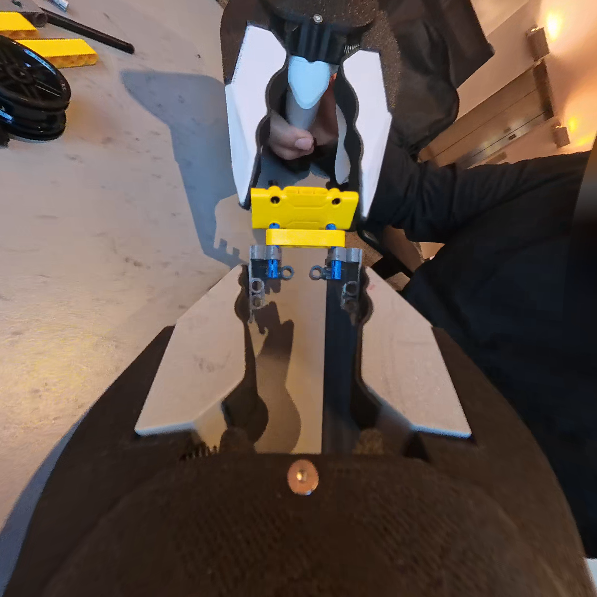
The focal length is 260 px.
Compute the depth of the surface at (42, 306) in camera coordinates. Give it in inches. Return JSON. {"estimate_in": 4.0}
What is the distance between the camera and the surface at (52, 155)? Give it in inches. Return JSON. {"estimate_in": 4.8}
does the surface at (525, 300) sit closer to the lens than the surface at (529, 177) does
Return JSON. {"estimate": true}
